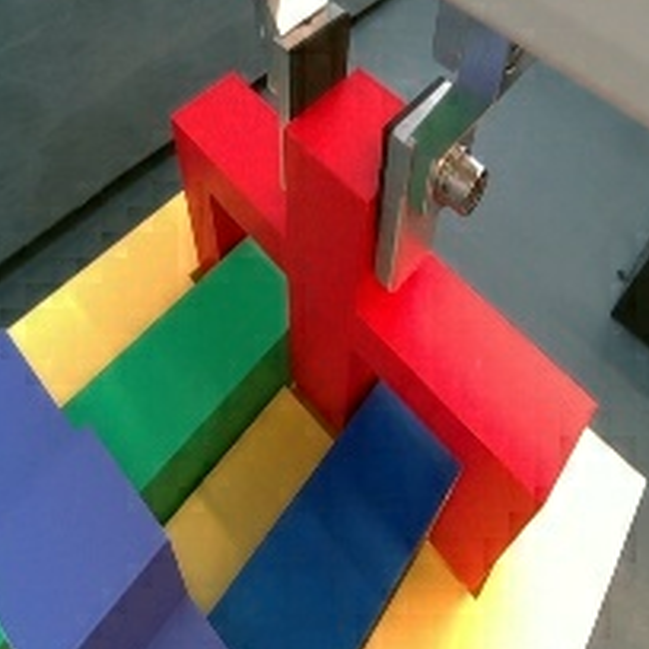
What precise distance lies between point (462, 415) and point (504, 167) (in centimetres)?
28.0

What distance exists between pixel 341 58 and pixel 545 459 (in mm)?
97

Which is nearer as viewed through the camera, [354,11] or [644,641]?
[644,641]

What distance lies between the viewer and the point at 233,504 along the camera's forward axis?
18.5cm

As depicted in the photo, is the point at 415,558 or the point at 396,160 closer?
the point at 396,160

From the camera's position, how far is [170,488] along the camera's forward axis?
17.4 centimetres

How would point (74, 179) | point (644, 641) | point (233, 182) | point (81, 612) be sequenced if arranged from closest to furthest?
point (81, 612), point (233, 182), point (644, 641), point (74, 179)

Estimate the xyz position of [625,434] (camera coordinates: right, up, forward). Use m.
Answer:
(0.167, -0.046, 0.277)

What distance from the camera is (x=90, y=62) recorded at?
0.303 meters

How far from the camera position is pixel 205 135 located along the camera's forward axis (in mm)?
178

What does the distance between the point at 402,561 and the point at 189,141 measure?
0.428 feet

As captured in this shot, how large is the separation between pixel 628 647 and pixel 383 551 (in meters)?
0.150

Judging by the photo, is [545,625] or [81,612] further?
[545,625]

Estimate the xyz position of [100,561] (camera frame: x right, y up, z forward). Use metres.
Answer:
(-0.046, -0.037, 0.102)

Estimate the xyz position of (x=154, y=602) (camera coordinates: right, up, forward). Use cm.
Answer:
(-3.9, -4.8, 11.5)

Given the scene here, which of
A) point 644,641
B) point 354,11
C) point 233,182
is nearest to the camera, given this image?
point 233,182

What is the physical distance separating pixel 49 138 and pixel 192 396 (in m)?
0.195

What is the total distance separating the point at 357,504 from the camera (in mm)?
162

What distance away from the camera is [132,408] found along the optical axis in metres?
0.170

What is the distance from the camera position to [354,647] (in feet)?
0.471

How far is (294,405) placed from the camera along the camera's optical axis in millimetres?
206

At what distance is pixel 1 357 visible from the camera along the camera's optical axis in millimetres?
156

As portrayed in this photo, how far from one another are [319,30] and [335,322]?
65 mm
